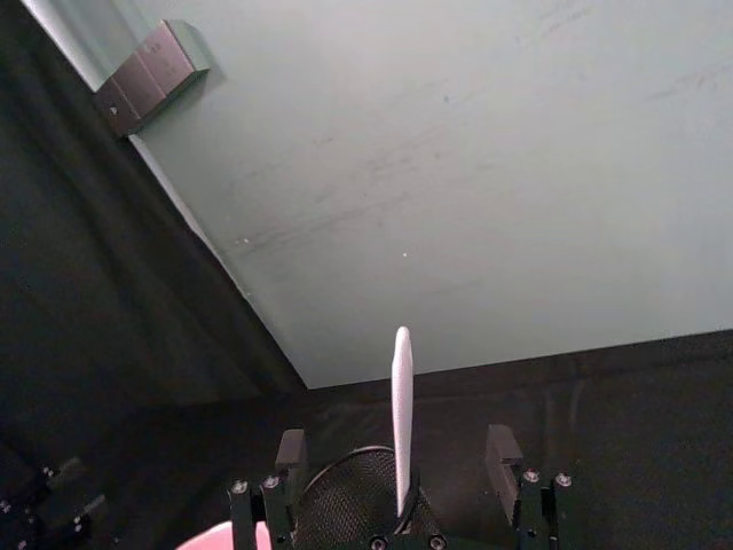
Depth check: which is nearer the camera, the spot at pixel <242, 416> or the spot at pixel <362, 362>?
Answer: Of the spot at pixel <242, 416> and the spot at pixel <362, 362>, the camera is closer to the spot at pixel <242, 416>.
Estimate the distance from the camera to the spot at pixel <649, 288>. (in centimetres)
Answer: Looking through the camera, the spot at pixel <649, 288> is about 68.7 cm away.
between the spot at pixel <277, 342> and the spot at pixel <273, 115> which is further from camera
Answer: In this photo, of the spot at pixel <277, 342> and the spot at pixel <273, 115>, the more distant one is the spot at pixel <277, 342>.
